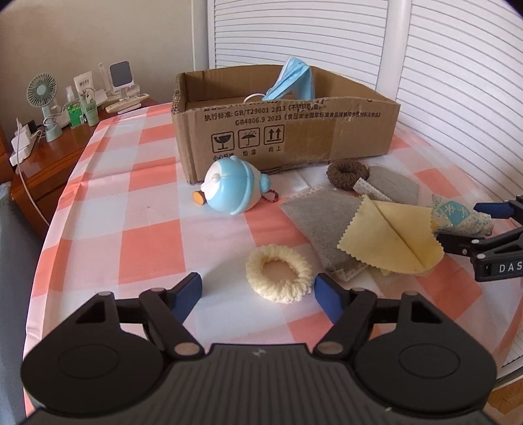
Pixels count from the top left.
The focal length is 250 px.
Q1. Which is the closer of the two, the cardboard box at column 351, row 121 or the pale blue round toy at column 233, row 186?
1: the pale blue round toy
2: the cardboard box
A1. 1

Q2. Which is farther from the spot the photo was taken from, the blue face mask at column 295, row 78 or the yellow cloth at column 391, row 236?
1: the blue face mask
2: the yellow cloth
A2. 1

Q3. Taking depth into account, what's the distance between the blue face mask at column 295, row 78 and the yellow cloth at column 391, row 236?
1: 40.1 cm
2: 16.5 cm
3: 25.7 cm
A3. 3

Q4. For the log: distance between the pale blue round toy at column 233, row 186 and the cardboard box at column 351, row 121?
1: 15.1 cm
2: 8.2 cm
3: 4.5 cm
4: 2.5 cm
A4. 1

